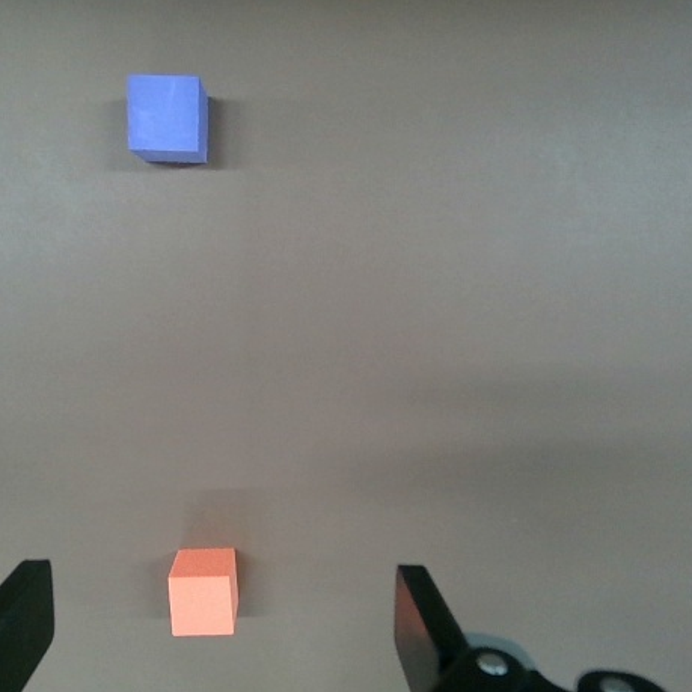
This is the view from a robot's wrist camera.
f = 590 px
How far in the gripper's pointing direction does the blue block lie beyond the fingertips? approximately 34.4 centimeters
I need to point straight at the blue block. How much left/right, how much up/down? left by 6.8 centimeters, up by 22.8 centimeters
